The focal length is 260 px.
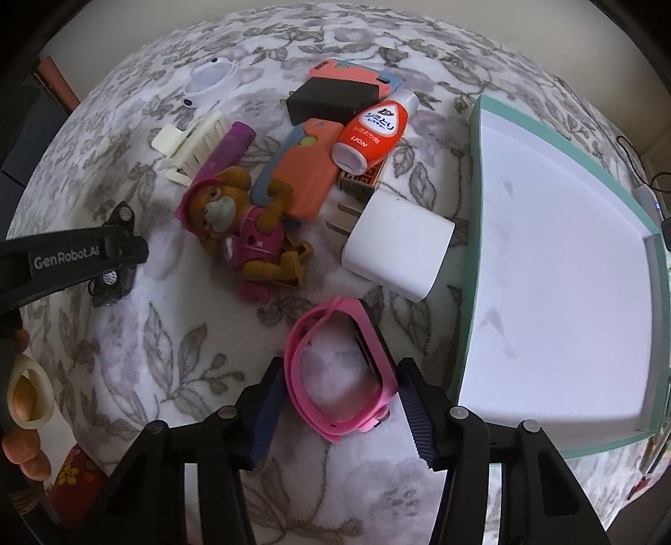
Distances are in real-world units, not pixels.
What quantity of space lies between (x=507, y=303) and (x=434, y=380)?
2.44 inches

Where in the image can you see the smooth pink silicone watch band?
(336, 373)

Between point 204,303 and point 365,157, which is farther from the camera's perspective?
point 204,303

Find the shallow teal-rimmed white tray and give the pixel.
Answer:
(469, 268)

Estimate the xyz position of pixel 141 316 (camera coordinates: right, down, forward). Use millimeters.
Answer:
(-129, 13, 132)

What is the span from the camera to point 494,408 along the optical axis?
117 mm

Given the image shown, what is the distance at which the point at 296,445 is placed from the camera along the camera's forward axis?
0.12 m

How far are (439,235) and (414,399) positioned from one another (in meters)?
0.07

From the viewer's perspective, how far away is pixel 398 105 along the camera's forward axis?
118mm

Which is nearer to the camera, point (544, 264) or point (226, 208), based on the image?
point (226, 208)

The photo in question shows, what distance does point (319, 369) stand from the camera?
0.13 metres

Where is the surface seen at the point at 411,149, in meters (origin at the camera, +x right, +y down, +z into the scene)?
(0.048, -0.099, 0.151)

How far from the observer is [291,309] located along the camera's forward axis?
0.433 ft

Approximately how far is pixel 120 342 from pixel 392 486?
194 millimetres

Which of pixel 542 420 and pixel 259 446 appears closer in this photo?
pixel 259 446

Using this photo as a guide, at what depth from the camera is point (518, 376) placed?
11.9cm

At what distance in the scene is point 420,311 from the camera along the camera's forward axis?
0.428 ft

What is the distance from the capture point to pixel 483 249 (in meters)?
0.13

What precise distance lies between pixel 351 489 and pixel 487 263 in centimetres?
14.7
